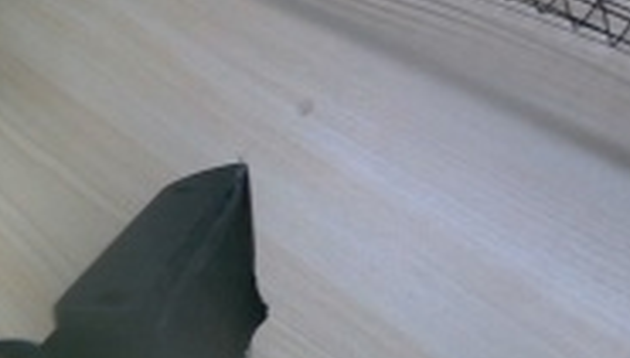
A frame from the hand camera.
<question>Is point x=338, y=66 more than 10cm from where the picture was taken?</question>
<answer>Yes.</answer>
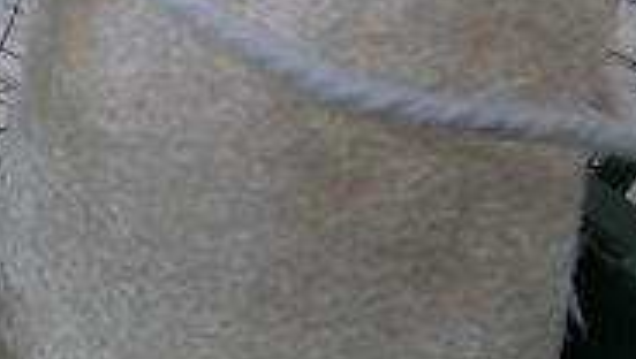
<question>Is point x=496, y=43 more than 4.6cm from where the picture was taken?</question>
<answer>Yes.</answer>
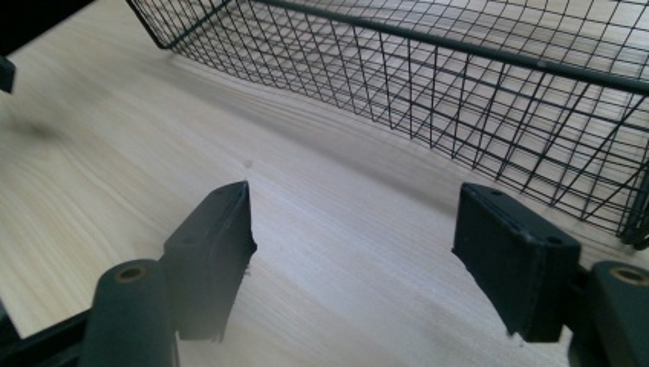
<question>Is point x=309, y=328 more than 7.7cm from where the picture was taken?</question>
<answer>Yes.</answer>
